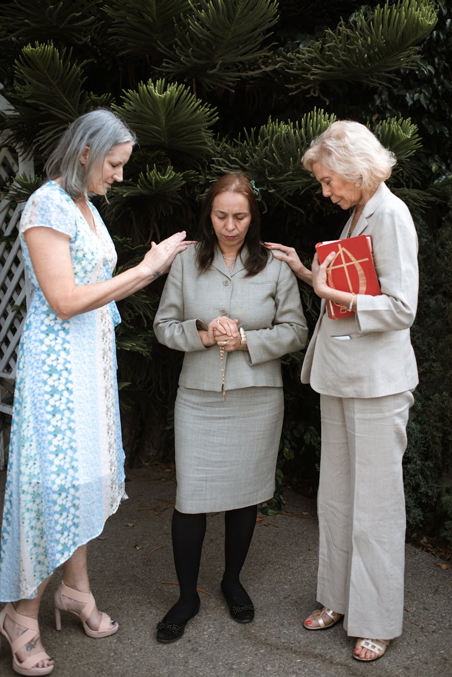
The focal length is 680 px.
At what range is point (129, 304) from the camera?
3789 mm

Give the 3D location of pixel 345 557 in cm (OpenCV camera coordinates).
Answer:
(50, 91, 281)

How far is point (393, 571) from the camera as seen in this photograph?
8.78ft

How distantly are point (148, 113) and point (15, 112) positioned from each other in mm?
1063

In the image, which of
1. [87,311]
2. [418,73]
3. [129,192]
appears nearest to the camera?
[87,311]

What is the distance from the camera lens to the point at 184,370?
9.70 feet

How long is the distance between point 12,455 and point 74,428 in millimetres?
256

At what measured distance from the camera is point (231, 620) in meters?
2.95

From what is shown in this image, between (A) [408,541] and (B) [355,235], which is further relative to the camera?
(A) [408,541]

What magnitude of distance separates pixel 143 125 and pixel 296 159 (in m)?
0.80

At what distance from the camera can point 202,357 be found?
2867 mm

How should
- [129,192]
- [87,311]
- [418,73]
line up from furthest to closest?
1. [418,73]
2. [129,192]
3. [87,311]

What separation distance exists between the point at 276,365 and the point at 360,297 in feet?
2.06

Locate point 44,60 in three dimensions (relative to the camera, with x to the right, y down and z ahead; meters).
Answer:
(-0.86, -1.31, 3.19)

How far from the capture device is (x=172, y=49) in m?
3.54

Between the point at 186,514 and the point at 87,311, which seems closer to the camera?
the point at 87,311

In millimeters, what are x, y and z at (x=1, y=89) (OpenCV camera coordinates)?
(-1316, -1458, 3975)

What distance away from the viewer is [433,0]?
3.78 meters

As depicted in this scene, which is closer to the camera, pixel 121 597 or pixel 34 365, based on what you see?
pixel 34 365

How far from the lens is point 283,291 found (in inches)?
115

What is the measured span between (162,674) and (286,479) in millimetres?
2179

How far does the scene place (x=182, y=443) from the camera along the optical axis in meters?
2.88

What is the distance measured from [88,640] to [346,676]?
1.04 meters
